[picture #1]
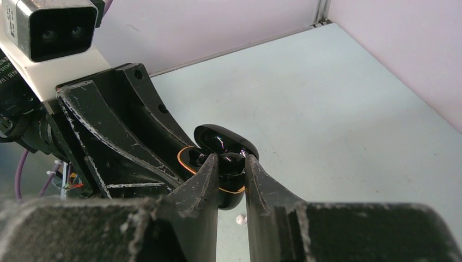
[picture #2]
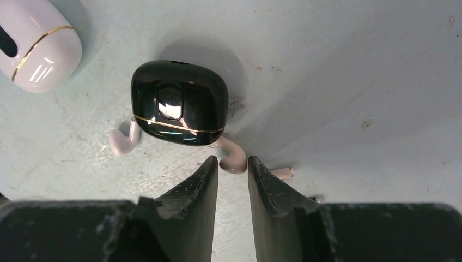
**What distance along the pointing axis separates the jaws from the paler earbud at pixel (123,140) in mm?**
14

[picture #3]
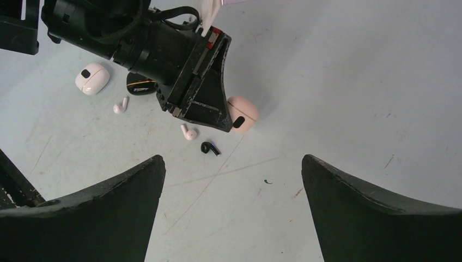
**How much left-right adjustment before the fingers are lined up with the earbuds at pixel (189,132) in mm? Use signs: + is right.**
-67

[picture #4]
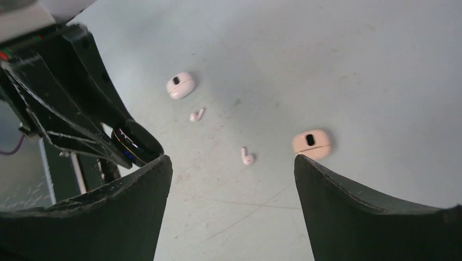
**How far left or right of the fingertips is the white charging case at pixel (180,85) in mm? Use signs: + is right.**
-98

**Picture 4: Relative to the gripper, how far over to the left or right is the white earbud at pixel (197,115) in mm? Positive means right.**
-66

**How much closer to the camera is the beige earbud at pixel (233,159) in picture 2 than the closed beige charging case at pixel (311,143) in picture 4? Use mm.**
197

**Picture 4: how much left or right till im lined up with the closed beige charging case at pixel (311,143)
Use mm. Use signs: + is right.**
116

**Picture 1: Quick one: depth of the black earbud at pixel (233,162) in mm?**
151

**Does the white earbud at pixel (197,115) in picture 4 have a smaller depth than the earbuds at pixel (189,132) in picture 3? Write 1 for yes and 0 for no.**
0

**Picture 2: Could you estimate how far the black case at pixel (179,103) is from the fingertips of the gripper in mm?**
52

